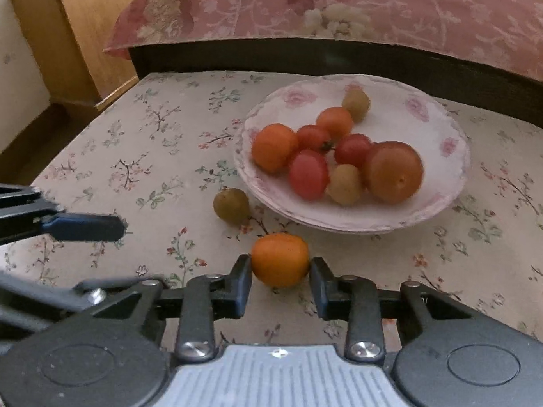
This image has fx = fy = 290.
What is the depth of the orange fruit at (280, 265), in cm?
14.5
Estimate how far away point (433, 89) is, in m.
0.27
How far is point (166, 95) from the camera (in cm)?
36.0
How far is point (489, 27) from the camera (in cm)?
19.7
